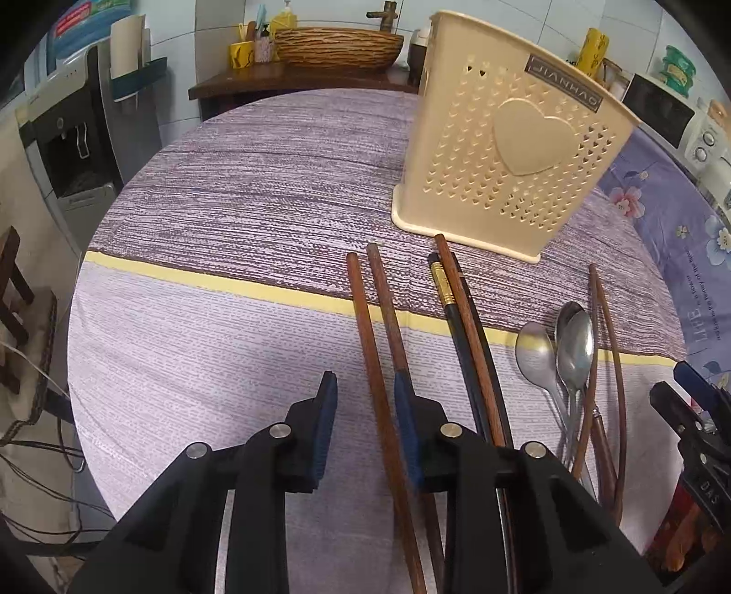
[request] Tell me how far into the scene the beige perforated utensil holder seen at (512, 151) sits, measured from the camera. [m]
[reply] 0.131 m.
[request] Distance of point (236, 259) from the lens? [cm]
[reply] Roughly 16.3 cm.
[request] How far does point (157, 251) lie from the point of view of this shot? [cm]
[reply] Its depth is about 15.7 cm.
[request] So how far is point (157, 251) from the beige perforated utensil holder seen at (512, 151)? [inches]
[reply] Looks like 9.6 in.
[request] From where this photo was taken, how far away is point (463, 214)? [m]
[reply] Its depth is about 0.182 m.
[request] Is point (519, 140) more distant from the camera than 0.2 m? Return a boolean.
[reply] false
